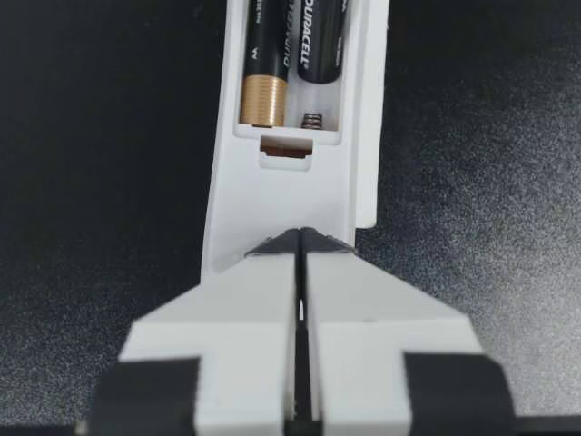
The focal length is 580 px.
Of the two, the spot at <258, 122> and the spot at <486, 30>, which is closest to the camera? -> the spot at <258, 122>
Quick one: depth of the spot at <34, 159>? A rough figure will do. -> 191 millimetres
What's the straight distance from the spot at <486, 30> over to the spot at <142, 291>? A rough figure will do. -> 144 millimetres
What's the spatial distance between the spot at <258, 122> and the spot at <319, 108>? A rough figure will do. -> 23 millimetres
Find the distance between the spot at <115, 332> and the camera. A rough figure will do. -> 187 millimetres
